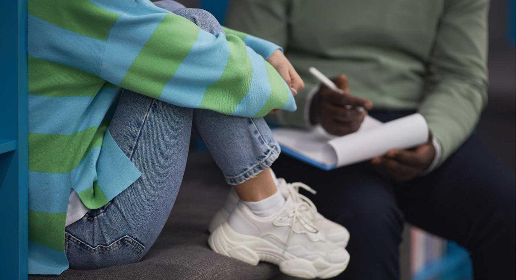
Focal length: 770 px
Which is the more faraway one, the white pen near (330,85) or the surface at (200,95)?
The white pen near (330,85).

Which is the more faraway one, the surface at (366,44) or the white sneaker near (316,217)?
The surface at (366,44).

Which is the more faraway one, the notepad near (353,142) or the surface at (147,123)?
The notepad near (353,142).

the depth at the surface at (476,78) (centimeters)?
187.0 cm.

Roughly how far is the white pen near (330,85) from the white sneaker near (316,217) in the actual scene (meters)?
0.342 m.

